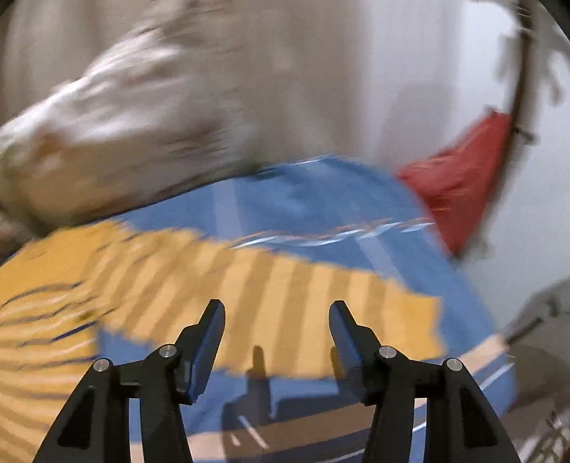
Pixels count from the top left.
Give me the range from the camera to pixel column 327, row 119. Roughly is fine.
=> Estimated at 399 mm.
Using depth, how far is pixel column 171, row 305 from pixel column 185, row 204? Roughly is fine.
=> That's roughly 166 mm.
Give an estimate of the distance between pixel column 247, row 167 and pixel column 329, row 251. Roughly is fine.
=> ~224 mm
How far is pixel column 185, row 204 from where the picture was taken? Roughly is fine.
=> Around 329 mm.
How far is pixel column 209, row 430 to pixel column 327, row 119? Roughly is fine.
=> Just about 469 mm.
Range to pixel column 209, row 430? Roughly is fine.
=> Close to 136 mm.
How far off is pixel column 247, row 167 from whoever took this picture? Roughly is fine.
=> I'd estimate 401 mm.
